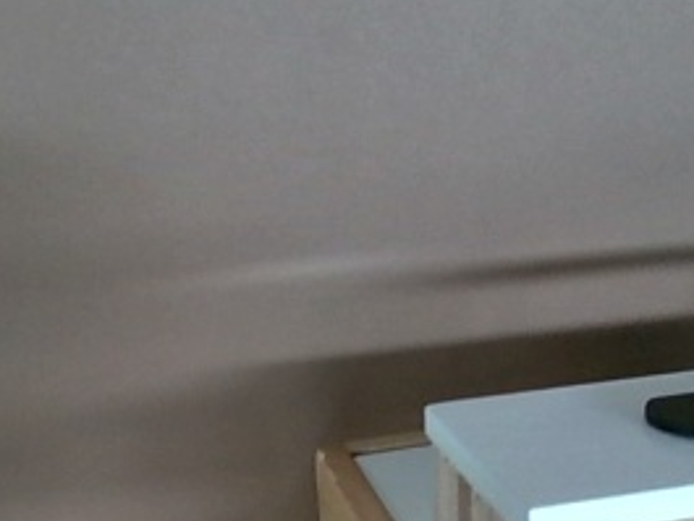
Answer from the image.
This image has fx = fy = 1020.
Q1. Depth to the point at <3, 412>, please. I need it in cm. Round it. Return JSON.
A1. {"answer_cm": 38}

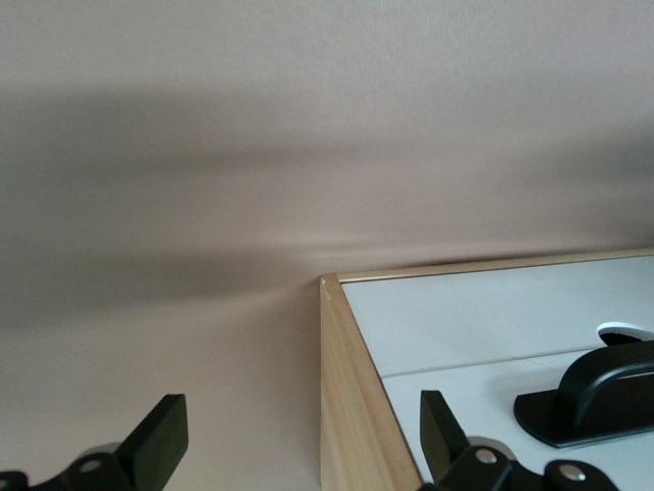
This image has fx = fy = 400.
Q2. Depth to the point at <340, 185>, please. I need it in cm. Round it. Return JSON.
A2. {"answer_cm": 28}

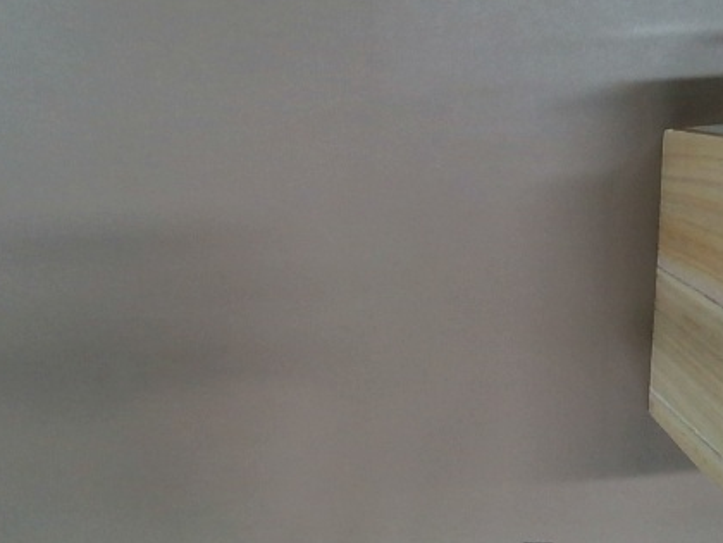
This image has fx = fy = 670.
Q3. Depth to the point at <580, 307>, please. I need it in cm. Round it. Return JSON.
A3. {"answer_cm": 57}

